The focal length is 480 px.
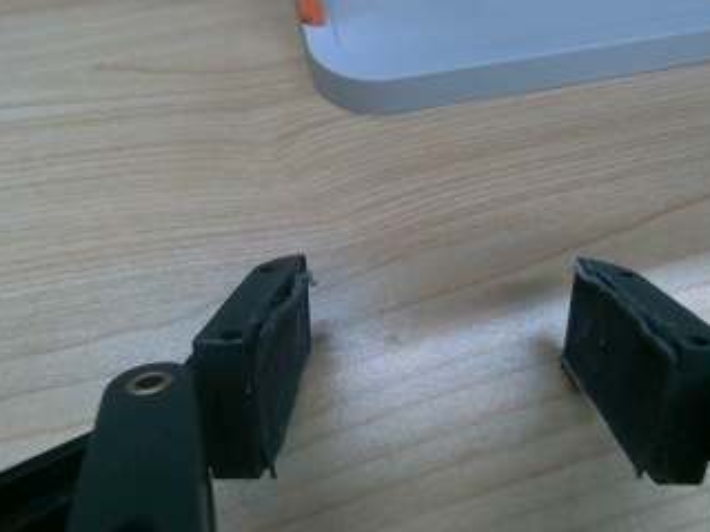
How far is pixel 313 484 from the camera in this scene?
96mm

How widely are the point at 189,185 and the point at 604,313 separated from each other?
109mm

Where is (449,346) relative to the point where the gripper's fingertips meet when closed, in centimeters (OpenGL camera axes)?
(0.3, -1.1, 0.5)

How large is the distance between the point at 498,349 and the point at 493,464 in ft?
0.081

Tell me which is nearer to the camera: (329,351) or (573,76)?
(329,351)

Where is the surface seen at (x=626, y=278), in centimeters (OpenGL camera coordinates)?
(4.7, -0.2, -8.0)

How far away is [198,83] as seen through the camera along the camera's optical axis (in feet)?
0.517

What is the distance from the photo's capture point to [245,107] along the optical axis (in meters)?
0.151

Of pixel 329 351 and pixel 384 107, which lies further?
pixel 384 107

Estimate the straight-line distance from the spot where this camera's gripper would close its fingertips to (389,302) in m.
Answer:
0.011

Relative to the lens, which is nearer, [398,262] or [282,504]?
[282,504]

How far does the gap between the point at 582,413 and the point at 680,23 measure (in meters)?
0.131

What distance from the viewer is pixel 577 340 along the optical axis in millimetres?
88

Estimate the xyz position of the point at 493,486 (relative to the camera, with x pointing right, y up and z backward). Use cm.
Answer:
(2.7, -4.3, -9.2)

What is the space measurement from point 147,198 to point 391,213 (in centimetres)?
6.6

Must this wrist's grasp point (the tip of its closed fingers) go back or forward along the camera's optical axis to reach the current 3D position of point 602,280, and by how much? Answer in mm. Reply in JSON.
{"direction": "back", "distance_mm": 32}

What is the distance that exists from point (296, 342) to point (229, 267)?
0.044 metres

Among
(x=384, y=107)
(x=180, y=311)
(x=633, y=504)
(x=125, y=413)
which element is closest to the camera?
(x=125, y=413)

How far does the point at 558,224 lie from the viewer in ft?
0.400

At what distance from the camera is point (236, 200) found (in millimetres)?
133

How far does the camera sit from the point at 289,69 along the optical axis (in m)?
0.159

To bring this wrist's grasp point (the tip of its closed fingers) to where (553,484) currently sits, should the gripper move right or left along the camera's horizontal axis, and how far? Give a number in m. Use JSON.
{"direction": "right", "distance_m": 0.021}

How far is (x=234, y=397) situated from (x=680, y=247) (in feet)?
0.369

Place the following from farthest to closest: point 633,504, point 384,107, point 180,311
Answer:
1. point 384,107
2. point 180,311
3. point 633,504

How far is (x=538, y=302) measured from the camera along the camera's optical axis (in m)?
0.111

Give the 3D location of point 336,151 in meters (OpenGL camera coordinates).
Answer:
(-0.005, 0.033, -0.139)

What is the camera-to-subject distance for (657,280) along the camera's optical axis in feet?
0.367
